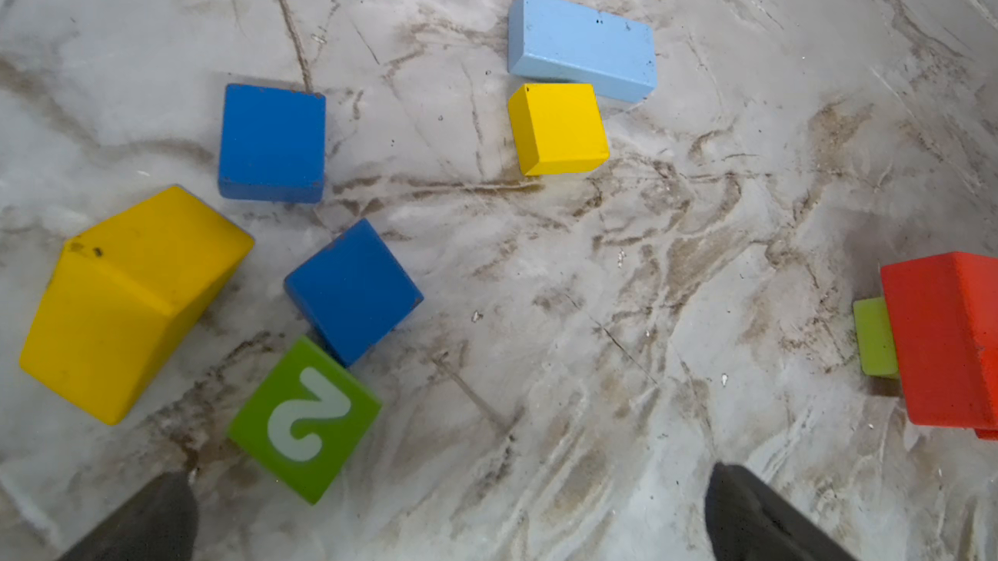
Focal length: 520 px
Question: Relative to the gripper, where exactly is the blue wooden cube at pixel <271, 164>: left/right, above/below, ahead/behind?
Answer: Left 2.1 inches, then up 1.2 inches, then forward 3.3 inches

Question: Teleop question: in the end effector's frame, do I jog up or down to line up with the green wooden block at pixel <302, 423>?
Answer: Down

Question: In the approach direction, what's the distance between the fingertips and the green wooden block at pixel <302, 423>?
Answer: 1.6 inches

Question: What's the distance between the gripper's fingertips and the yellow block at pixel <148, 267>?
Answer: 3.6 inches

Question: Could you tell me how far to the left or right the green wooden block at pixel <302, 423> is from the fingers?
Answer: Left 1.6 inches

